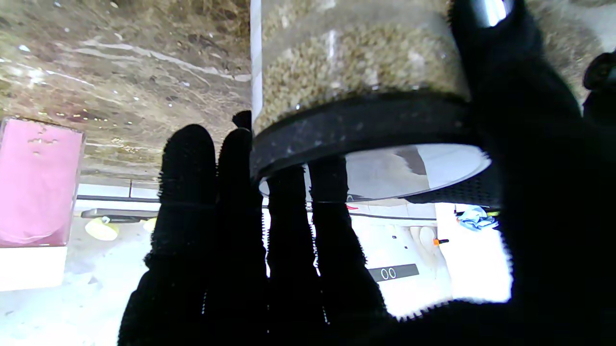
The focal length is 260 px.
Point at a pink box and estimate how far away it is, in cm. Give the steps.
Pixel: (41, 145)
Endpoints: (42, 122), (42, 245)
Apparent span = 245 - 122 = 123 px
Physical span ≈ 10.3 cm
Distance from the camera = focal length × physical span / apparent span = 260 × 10.3 / 123 = 21.8 cm
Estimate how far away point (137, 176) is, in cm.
39.4
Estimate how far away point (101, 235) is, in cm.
41.9
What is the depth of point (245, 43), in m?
0.148
